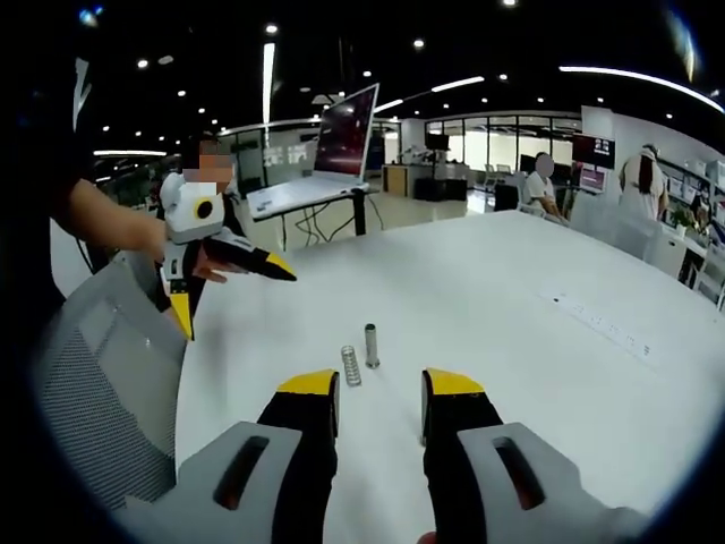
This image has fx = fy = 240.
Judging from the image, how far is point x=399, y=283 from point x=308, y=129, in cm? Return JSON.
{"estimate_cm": 584.1}
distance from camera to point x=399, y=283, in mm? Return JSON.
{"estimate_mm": 432}
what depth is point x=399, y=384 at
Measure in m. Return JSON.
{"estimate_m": 0.233}
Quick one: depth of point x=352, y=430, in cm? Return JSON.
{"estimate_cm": 18.5}
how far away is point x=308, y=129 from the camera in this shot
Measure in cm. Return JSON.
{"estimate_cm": 495.3}
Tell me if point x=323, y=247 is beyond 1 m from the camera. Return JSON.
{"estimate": false}
